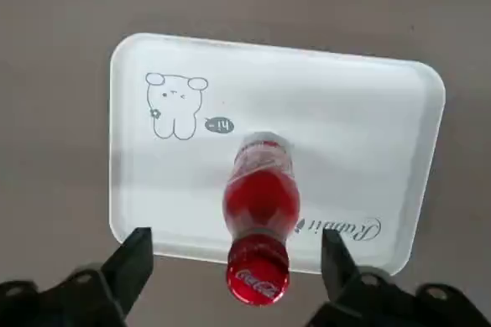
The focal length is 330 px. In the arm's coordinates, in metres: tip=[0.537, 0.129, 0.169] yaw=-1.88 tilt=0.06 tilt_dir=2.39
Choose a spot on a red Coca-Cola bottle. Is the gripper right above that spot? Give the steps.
Red Coca-Cola bottle: at (260, 205)
Spot straight below the gripper: (238, 236)
Gap right in the image ≈ 0.009 m
Gap up in the image ≈ 0.004 m
Image right, in the arm's axes = (cos(yaw), sin(yaw)) = (cos(-1.88), sin(-1.88)) = (-0.304, -0.953)
Image up, in the arm's axes = (-sin(yaw), cos(yaw)) = (0.953, -0.304)
Move = gap right × image right + gap up × image up = 0.009 × (-0.304, -0.953) + 0.004 × (0.953, -0.304) = (0.001, -0.010) m
Target = tip + move = (0.537, 0.129) + (0.001, -0.010) = (0.538, 0.119) m
Length of the move = √(0.001² + (-0.010)²) = 0.010 m
Lined up (within 0.02 m)? 0.010 < 0.02, so yes
